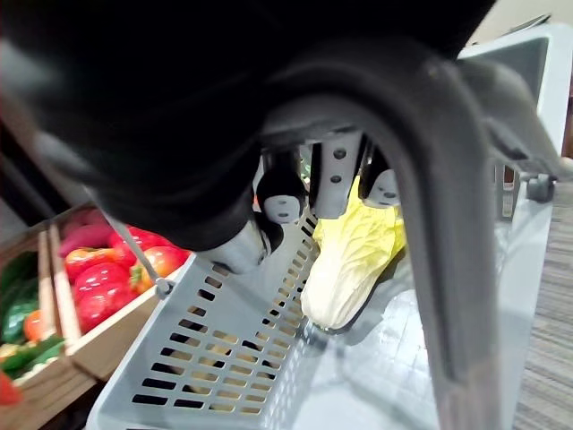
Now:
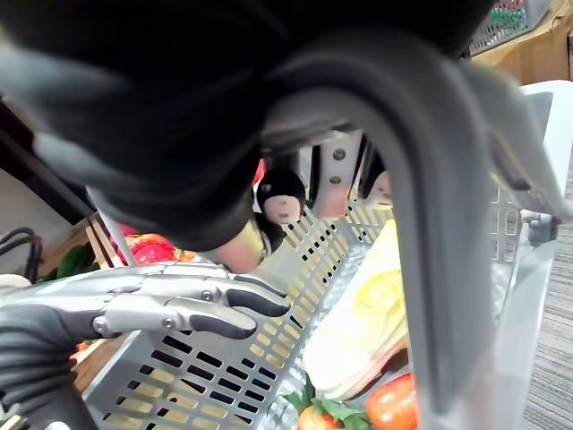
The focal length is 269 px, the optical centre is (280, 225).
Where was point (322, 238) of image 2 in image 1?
hidden
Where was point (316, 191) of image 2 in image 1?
on the gripper
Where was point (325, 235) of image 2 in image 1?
hidden
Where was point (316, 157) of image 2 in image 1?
on the gripper
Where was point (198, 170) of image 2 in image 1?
on the gripper
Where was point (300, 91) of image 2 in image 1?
on the gripper
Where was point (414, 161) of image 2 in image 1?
on the gripper
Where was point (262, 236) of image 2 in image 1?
on the gripper
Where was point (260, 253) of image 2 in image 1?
on the gripper
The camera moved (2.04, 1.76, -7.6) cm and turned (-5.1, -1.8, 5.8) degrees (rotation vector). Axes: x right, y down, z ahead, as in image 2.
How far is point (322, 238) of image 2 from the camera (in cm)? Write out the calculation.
Same point in image 1: hidden, so can't triangulate
Depth by eye ≈ 38.7 cm
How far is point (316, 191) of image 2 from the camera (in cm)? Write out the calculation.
Same point in image 1: it moves with the camera, so can't triangulate
Depth by eye ≈ 10.4 cm
